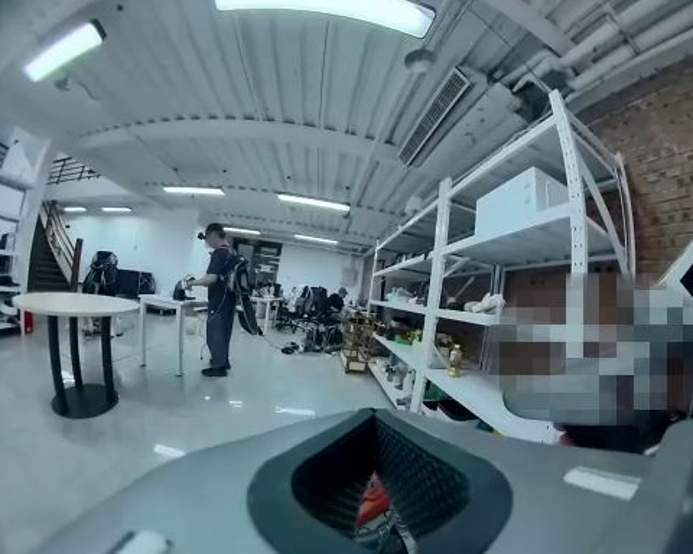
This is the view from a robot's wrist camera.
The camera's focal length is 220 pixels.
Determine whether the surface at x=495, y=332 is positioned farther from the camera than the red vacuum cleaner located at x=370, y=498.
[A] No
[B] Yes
B
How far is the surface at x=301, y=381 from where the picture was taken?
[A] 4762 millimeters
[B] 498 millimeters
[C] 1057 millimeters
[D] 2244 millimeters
D
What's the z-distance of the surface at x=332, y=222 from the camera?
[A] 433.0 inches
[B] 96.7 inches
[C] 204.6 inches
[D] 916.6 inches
C
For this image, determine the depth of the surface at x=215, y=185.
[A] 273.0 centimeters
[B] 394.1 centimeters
B
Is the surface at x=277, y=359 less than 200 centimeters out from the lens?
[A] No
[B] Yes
A
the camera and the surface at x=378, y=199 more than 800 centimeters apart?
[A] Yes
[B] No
B
